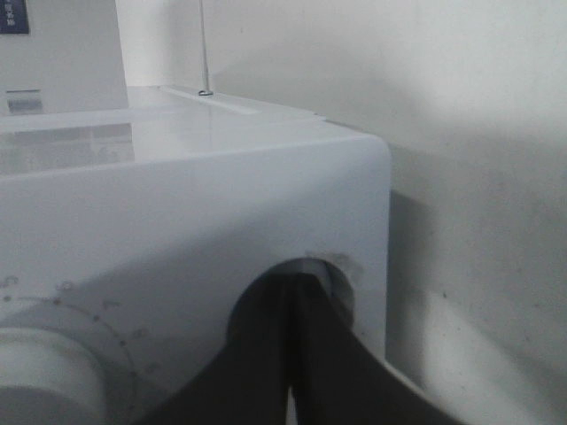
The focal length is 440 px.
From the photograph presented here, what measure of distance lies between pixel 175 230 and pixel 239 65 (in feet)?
0.665

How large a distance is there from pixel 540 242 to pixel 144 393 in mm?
90

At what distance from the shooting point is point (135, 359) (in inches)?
3.58

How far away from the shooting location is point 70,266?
0.272ft

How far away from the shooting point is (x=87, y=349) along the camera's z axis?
0.086 m

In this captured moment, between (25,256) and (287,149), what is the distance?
2.12 inches

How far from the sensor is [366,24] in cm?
14.5

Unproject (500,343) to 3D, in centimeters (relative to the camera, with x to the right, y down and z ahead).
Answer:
(5.3, 3.7, 11.0)

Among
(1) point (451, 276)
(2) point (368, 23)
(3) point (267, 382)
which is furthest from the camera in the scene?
(2) point (368, 23)

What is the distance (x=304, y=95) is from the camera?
194mm

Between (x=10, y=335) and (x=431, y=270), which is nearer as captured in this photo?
(x=10, y=335)

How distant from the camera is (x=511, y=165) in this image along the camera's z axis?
10.0 centimetres

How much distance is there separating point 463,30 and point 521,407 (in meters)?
0.092

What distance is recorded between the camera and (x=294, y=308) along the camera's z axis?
0.331 feet

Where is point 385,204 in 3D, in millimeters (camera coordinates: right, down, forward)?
(25, 2, 110)

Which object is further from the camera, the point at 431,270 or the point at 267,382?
the point at 431,270

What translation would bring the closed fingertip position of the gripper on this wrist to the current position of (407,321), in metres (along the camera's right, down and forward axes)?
(0.040, 0.010, 0.025)

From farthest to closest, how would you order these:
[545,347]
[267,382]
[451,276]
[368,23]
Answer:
[368,23]
[451,276]
[545,347]
[267,382]

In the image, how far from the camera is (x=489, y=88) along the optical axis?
0.103m

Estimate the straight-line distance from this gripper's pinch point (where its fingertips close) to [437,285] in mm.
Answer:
46

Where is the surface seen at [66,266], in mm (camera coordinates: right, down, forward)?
(-40, 13, 83)

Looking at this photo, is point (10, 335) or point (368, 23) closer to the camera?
point (10, 335)

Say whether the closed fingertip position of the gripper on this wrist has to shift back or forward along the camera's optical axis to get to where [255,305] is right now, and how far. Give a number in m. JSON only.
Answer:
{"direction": "back", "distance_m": 0.022}

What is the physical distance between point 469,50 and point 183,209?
0.252ft

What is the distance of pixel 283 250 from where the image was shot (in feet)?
0.331

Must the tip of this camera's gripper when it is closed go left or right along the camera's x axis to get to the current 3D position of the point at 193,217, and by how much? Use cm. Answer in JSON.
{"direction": "left", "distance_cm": 1.9}

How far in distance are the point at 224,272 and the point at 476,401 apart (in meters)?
0.080
